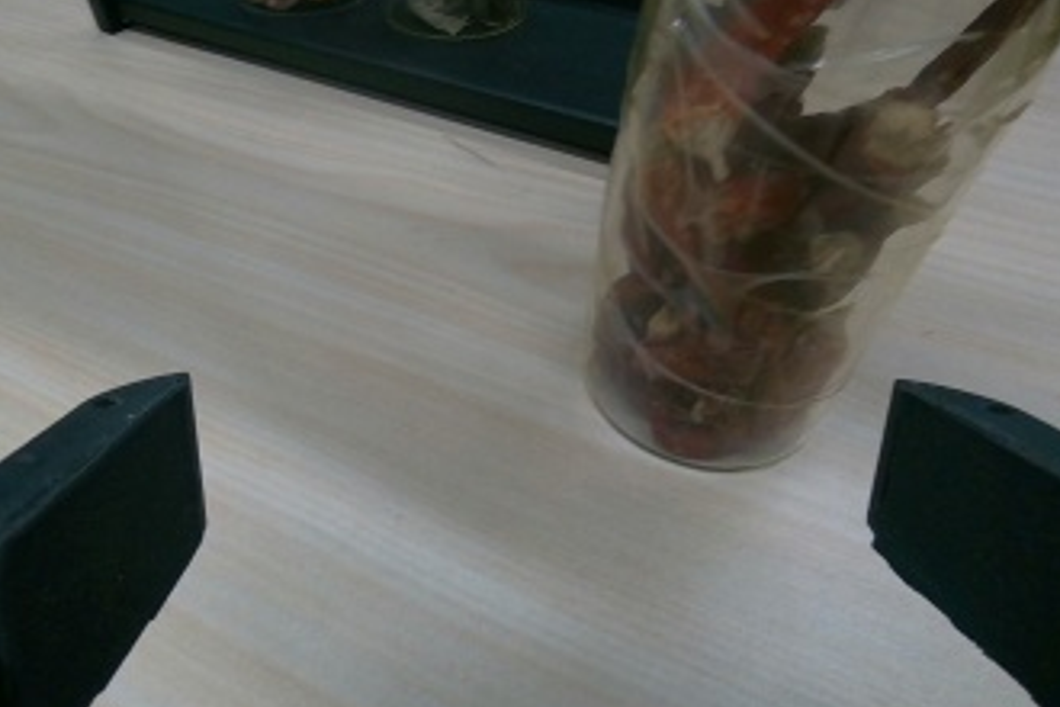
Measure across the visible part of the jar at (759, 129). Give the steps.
True size ≈ 6.8 cm
Endpoints: (637, 46), (930, 245)
Size in pixels = √((930 − 637)² + (245 − 46)²) = 354 px
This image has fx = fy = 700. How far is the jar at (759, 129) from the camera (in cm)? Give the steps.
Distance from the camera = focal length × true size ÷ size in pixels = 700 × 6.8 ÷ 354 = 13.4 cm
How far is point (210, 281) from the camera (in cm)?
22.3
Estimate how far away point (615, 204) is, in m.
0.149
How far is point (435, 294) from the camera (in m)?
0.219
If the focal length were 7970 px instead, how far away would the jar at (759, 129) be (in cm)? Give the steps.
Distance from the camera = focal length × true size ÷ size in pixels = 7970 × 6.8 ÷ 354 = 153.1 cm
